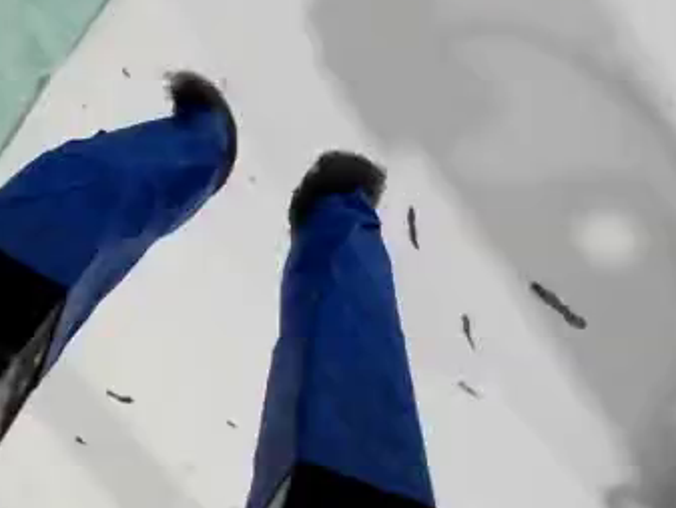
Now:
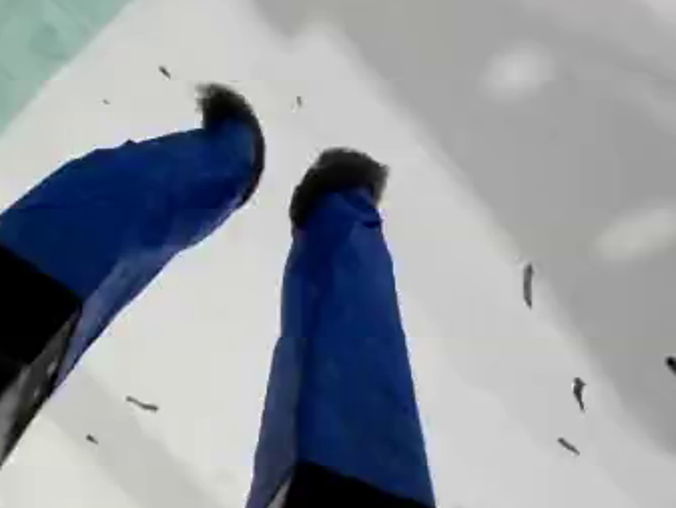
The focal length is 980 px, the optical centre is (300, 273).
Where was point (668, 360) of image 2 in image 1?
[534, 286]
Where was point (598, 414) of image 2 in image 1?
[489, 351]
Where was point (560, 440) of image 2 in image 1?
[460, 384]
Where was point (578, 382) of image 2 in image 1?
[465, 319]
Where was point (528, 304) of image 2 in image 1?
[415, 245]
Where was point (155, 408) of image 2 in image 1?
[129, 400]
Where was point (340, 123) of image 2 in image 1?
[257, 92]
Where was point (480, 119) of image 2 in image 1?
[360, 74]
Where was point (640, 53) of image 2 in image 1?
out of view
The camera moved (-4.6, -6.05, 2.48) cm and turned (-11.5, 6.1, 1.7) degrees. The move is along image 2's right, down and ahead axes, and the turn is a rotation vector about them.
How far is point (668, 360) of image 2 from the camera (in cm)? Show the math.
Match in image 1: (534, 286)
Lens distortion: small
With the camera's turn undone = (534, 286) rotated by (11.5, -6.1, -1.7) degrees = (426, 83)
Shift in y = 83 - 360 = -277 px
Pixels from centre = 83 - 273 = -190 px
Depth = (focal length × move down - pixels from centre × move ahead) / shift = (980 × (-6.05) - (-190) × 2.48) / (-277) = (-5929 - (-471.2)) / (-277) = -5457.8 / (-277) = 19.7 cm
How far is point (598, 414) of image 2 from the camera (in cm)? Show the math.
Match in image 1: (489, 351)
Lens distortion: small
With the camera's turn undone = (489, 351) rotated by (11.5, -6.1, -1.7) degrees = (382, 150)
Shift in y = 150 - 414 = -264 px
Pixels from centre = 150 - 273 = -123 px
Depth = (focal length × move down - pixels from centre × move ahead) / shift = (980 × (-6.05) - (-123) × 2.48) / (-264) = (-5929 - (-305.04)) / (-264) = -5623.96 / (-264) = 21.3 cm
